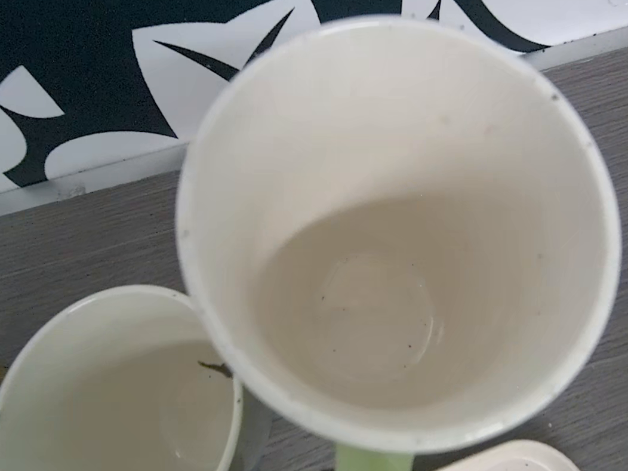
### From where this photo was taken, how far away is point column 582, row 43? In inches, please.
13.3 in.

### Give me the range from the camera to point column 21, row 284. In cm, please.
27.8 cm.

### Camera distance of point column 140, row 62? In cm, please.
27.6 cm.

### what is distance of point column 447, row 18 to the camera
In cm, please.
30.8 cm.

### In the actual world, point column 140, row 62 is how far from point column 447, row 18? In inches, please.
8.6 in.

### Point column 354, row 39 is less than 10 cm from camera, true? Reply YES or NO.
YES.

